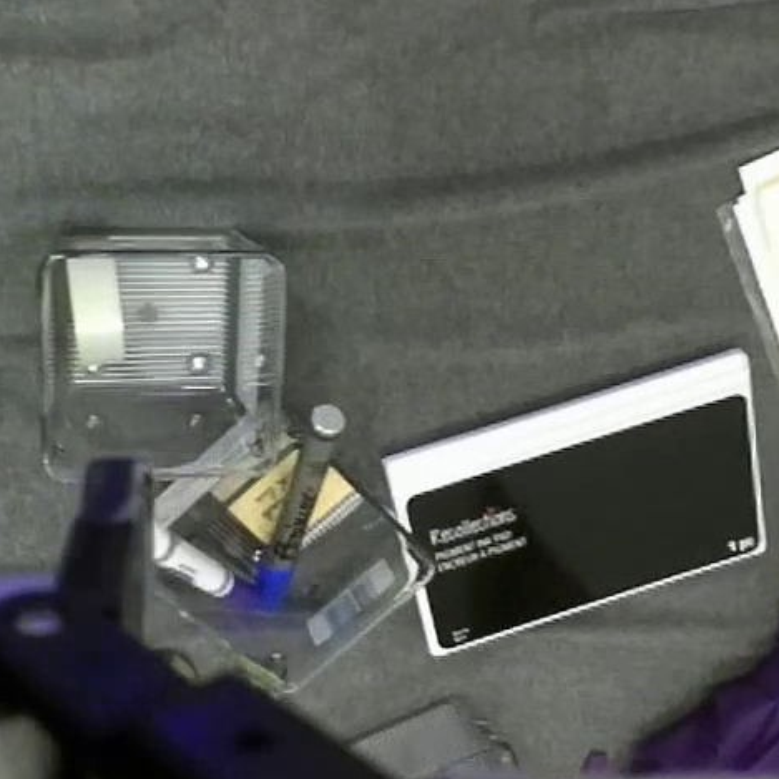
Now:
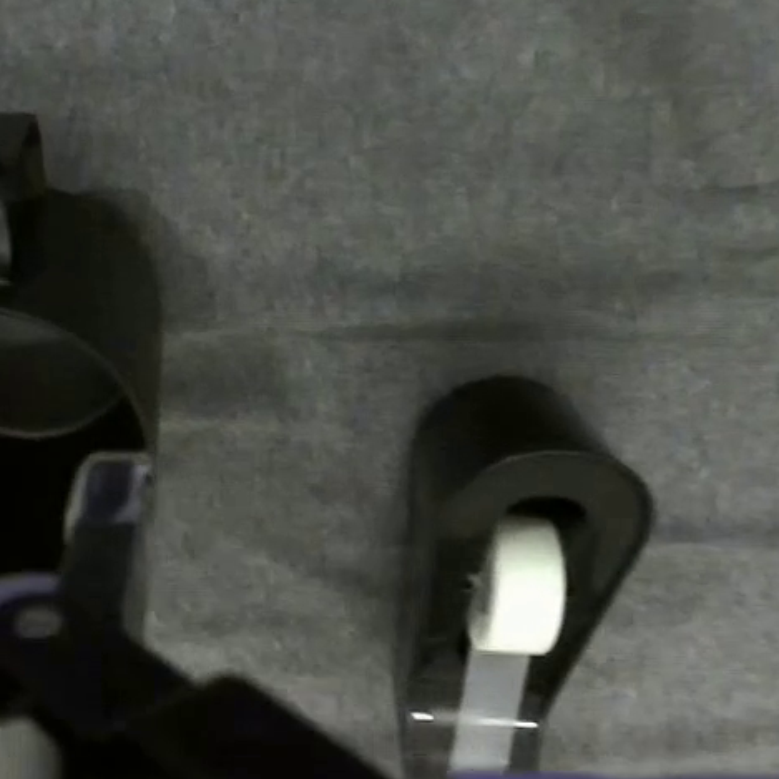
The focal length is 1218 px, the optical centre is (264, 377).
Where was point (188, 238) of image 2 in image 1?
out of view
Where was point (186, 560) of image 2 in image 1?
out of view
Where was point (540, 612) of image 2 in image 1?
out of view
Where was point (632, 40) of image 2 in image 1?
out of view
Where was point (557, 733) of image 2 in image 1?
out of view
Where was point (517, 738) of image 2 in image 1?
out of view
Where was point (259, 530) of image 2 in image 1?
out of view
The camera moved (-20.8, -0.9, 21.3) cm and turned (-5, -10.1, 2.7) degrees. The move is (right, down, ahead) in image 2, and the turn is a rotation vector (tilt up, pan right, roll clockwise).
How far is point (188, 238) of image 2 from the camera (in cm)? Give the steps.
Same point in image 1: out of view, so can't triangulate
Estimated depth ≈ 37.8 cm
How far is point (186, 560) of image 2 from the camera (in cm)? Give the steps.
Same point in image 1: out of view, so can't triangulate
Estimated depth ≈ 43.2 cm
